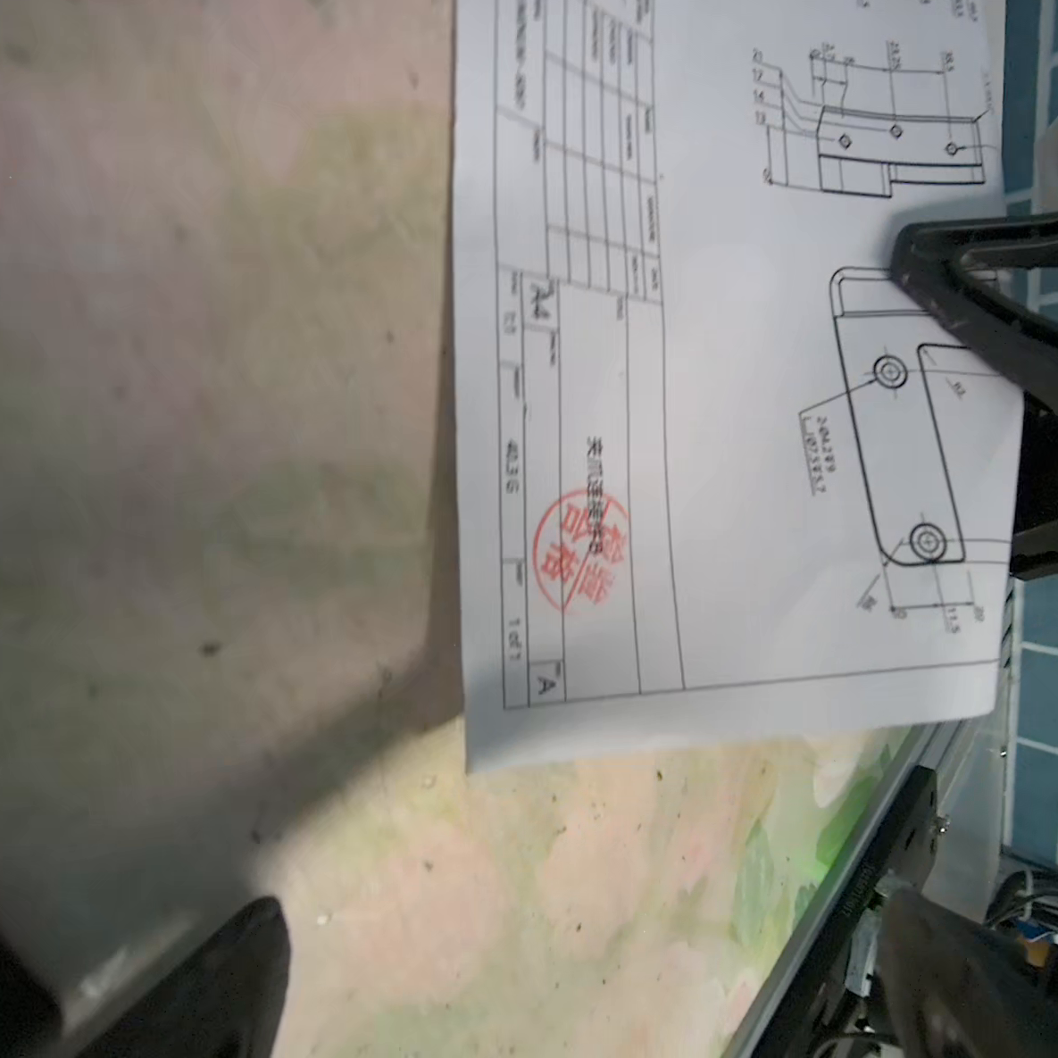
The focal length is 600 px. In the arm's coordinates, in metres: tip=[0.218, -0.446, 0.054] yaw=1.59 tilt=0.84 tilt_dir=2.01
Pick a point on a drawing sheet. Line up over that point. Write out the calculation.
Drawing sheet: at (742, 449)
Going straight down, the gripper lands at: (441, 818)
Gap right in the picture ≈ 0.069 m
Gap up in the picture ≈ 0.069 m
Picture right, in the arm's axes = (cos(yaw), sin(yaw)) = (cos(1.59), sin(1.59)) = (-0.019, 1.000)
Picture up, in the arm's axes = (-sin(yaw), cos(yaw)) = (-1.000, -0.019)
Move = gap right × picture right + gap up × picture up = 0.069 × (-0.019, 1.000) + 0.069 × (-1.000, -0.019) = (-0.070, 0.068) m
New position = tip + move = (0.218, -0.446) + (-0.070, 0.068) = (0.148, -0.378) m
Length of the move = √((-0.070)² + 0.068²) = 0.098 m
Lined up already (within 0.02 m)? 0.098 ≥ 0.02, so no
